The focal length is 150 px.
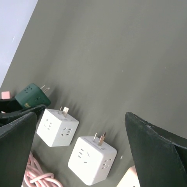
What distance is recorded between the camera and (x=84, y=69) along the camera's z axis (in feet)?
1.169

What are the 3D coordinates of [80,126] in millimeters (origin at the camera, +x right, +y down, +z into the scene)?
(-29, 72, 331)

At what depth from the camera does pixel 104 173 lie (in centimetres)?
25.3

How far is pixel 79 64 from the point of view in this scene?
37.1 centimetres

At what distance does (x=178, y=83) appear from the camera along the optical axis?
0.769 ft

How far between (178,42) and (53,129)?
0.876 feet

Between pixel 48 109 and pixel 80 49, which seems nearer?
pixel 48 109

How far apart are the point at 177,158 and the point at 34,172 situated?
0.364 m

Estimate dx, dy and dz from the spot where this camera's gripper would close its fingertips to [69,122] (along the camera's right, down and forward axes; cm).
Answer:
(-3.6, 3.9, 16.2)

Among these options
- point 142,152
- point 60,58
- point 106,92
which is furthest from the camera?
point 60,58

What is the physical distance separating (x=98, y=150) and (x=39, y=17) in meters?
0.523

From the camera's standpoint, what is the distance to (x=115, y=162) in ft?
0.880

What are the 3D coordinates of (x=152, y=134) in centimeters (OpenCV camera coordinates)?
(3.6, 2.5, 9.5)

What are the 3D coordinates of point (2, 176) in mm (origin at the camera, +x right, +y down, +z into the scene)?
(-52, 47, 83)

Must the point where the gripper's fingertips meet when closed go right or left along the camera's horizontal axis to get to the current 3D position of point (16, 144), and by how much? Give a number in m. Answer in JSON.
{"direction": "left", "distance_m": 0.040}

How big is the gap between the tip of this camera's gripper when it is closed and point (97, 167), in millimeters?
125

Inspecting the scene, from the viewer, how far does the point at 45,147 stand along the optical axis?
38.9 cm

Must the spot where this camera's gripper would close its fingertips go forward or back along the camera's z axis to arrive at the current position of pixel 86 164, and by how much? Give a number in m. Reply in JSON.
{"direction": "forward", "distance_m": 0.091}

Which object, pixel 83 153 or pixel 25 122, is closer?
pixel 25 122

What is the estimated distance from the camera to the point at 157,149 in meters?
0.088

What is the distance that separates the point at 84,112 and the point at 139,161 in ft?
0.734

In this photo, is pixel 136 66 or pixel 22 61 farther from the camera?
pixel 22 61

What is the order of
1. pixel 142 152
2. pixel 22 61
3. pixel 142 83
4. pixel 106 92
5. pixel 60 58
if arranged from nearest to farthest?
pixel 142 152 < pixel 142 83 < pixel 106 92 < pixel 60 58 < pixel 22 61

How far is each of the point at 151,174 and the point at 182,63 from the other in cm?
19.7

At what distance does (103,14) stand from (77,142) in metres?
0.286

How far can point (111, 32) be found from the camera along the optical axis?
33.1cm

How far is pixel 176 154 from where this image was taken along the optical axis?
0.232 ft
